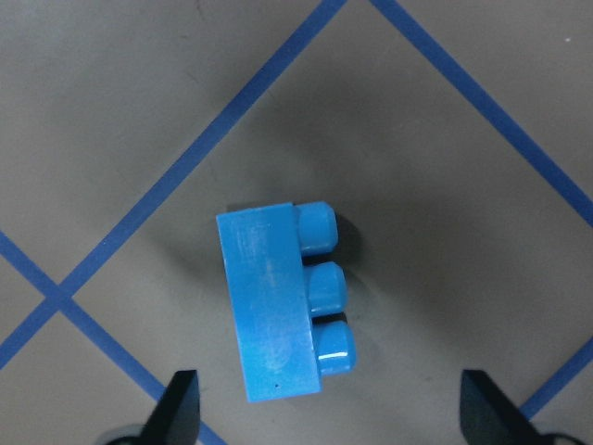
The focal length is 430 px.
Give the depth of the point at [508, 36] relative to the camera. The point at [508, 36] sits about 22.8 cm away.
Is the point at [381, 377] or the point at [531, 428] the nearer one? The point at [531, 428].
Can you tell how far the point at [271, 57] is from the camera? The camera is 22.8 cm from the point at [271, 57].
